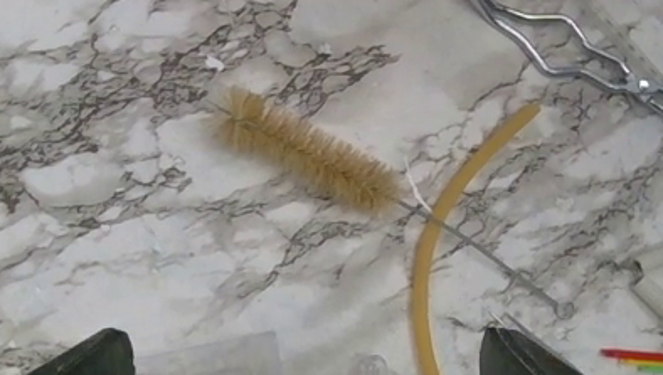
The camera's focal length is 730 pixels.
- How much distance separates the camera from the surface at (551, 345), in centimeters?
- Approximately 36.1 cm.
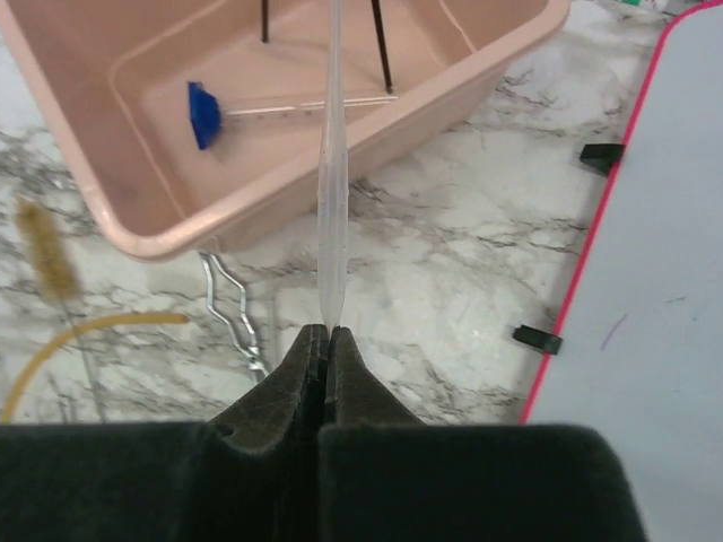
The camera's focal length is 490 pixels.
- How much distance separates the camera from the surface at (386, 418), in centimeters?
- Approximately 7.9 cm.
